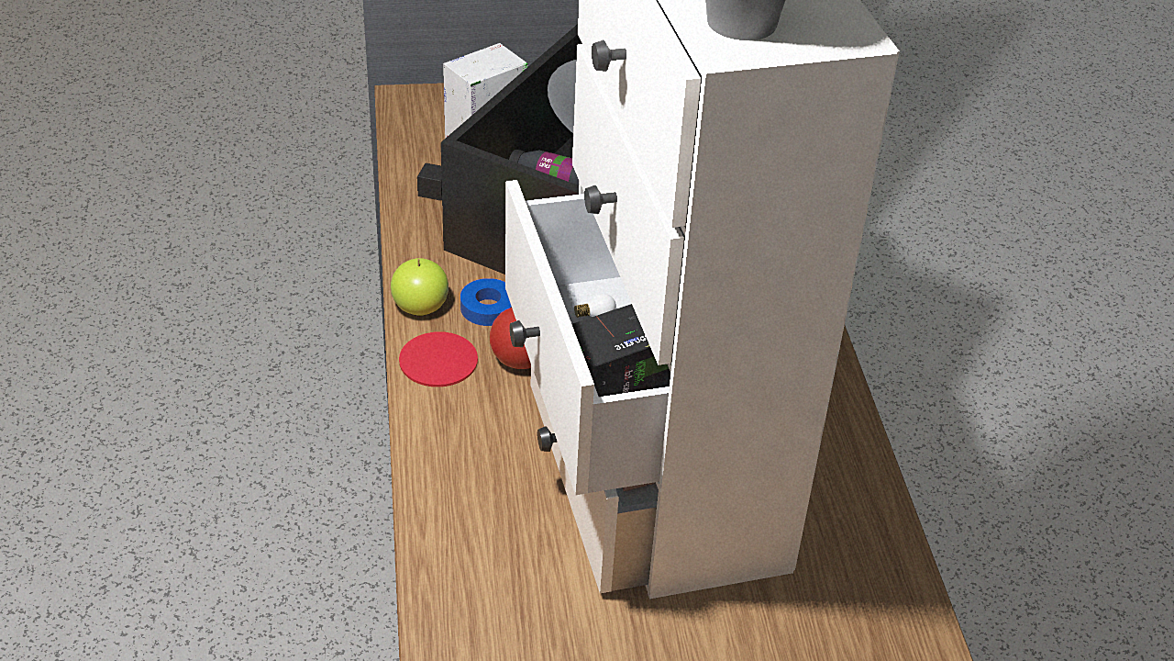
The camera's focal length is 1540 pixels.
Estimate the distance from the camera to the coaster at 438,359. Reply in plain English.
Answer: The range from the camera to the coaster at 438,359 is 1.85 m.
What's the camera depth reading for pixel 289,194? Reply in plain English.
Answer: The estimated depth of pixel 289,194 from the camera is 3.61 m.
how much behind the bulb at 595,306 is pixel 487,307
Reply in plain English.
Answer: Relative to the bulb at 595,306, pixel 487,307 is further back by 0.25 m.
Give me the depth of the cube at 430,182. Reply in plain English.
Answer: The photo places the cube at 430,182 at a depth of 2.08 m.
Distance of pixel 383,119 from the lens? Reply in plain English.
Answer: In camera coordinates, pixel 383,119 has a depth of 2.24 m.
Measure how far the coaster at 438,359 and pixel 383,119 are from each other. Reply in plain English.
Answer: A string stretched from the coaster at 438,359 to pixel 383,119 would measure 0.53 m.
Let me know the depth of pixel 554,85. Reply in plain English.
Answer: The camera sees pixel 554,85 at a depth of 2.01 m.
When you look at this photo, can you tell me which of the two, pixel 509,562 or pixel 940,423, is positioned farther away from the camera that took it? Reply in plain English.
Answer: Measured from the camera, the farther of pixel 509,562 and pixel 940,423 is pixel 940,423.
